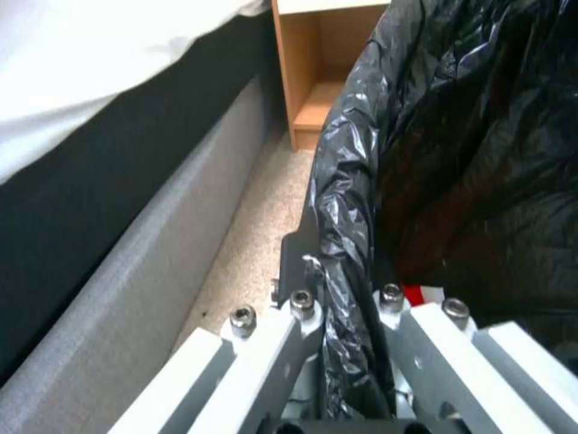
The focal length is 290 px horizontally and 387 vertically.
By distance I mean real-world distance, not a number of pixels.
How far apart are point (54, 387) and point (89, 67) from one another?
25.9 centimetres

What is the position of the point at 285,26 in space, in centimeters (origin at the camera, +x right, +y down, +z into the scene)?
(-1.0, -32.0, 63.6)

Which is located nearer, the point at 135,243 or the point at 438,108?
the point at 438,108

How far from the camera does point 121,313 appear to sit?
36.9cm

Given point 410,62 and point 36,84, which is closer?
point 410,62

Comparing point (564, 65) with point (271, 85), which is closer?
point (564, 65)

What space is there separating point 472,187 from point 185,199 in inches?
15.69

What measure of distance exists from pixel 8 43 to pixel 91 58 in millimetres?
75

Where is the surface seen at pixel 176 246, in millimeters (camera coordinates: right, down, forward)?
(-178, 30, 457)

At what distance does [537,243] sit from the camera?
207mm

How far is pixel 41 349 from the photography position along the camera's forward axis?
0.31 meters

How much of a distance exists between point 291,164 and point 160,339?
0.41 metres

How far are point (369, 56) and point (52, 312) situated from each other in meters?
0.38

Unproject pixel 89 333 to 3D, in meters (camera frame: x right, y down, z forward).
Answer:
(-0.231, 0.097, 0.333)

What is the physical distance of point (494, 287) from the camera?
22.8 centimetres

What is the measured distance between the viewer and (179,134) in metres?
0.46

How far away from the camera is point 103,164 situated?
0.35 metres

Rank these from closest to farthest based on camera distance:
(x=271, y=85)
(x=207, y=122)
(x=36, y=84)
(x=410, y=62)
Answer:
(x=410, y=62)
(x=36, y=84)
(x=207, y=122)
(x=271, y=85)

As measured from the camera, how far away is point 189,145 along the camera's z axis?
0.48 meters

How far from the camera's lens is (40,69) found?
275 mm

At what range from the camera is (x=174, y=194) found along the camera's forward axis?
454 millimetres

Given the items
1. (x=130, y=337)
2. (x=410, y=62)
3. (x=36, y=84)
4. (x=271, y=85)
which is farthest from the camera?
(x=271, y=85)

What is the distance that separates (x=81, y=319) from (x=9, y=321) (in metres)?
0.06
